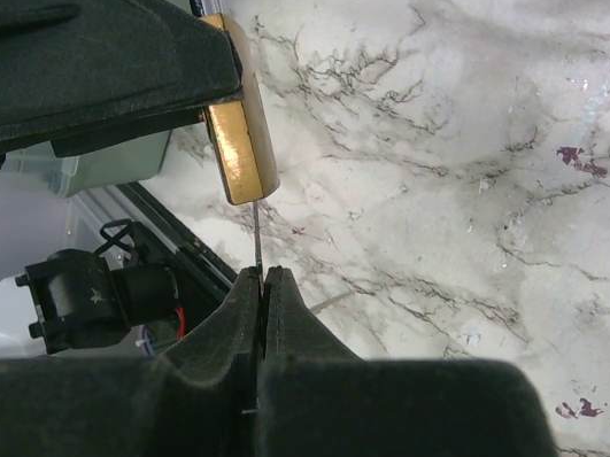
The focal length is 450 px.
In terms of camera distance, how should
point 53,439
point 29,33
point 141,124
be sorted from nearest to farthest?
1. point 53,439
2. point 29,33
3. point 141,124

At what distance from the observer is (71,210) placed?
674 mm

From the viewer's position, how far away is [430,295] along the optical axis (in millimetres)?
300

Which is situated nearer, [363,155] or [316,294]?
[363,155]

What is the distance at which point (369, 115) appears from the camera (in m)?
0.315

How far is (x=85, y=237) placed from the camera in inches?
25.59

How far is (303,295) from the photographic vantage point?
0.375 metres

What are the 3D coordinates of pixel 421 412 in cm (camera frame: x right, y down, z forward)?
(0.8, 1.3, 3.1)

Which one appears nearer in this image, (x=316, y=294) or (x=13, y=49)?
(x=13, y=49)

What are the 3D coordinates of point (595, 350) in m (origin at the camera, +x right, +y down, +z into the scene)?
(0.152, 0.064, 0.240)

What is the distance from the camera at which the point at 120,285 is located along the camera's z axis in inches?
17.34

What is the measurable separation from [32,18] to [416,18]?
0.250 meters

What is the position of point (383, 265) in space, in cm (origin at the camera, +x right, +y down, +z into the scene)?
(5.5, 2.6, 32.1)

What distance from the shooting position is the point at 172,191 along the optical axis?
0.487 meters

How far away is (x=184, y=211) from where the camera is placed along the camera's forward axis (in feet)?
1.567

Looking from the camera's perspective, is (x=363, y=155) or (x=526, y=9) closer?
(x=526, y=9)

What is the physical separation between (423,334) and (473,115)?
0.145 m

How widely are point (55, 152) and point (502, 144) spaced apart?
22.8 centimetres

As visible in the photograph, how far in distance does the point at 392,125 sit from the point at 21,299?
0.333 meters

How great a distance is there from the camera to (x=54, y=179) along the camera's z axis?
16.06 inches

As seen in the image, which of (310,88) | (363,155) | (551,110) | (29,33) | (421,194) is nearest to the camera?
(29,33)

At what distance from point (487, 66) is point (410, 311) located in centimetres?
16.2

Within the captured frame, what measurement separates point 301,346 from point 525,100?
8.91 inches
